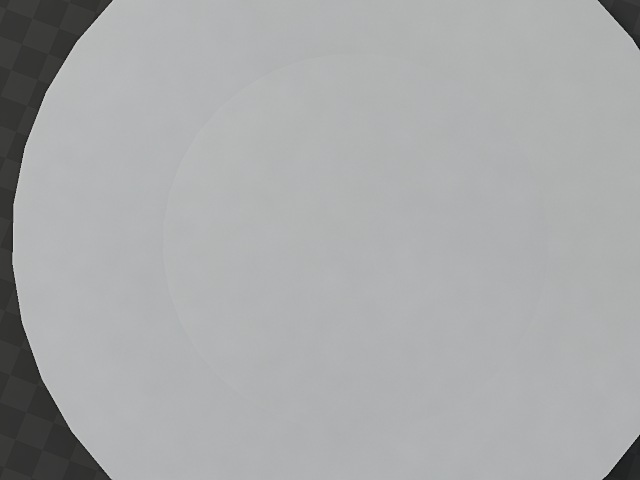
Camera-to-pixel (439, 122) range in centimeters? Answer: Relative to the camera, pixel (439, 122) sits at a depth of 70.8 cm.
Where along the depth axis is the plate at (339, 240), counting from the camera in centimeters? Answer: In camera coordinates, the plate at (339, 240) has a depth of 70.1 cm.
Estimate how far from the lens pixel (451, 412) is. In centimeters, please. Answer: Along the camera's viewing axis, pixel (451, 412) is 69.1 cm out.
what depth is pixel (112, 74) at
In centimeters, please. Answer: Pixel (112, 74) lies at roughly 69.9 cm from the camera.
